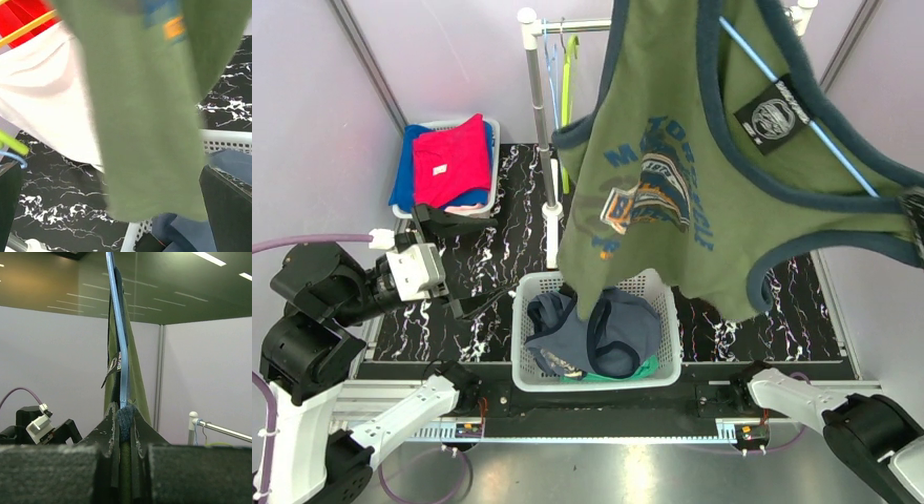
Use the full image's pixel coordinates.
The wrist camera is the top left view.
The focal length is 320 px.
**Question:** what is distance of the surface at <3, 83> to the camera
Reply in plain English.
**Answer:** Roughly 64.0 cm.

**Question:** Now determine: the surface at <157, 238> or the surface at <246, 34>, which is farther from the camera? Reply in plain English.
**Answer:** It's the surface at <246, 34>.

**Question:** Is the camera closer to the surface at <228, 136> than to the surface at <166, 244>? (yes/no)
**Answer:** No.

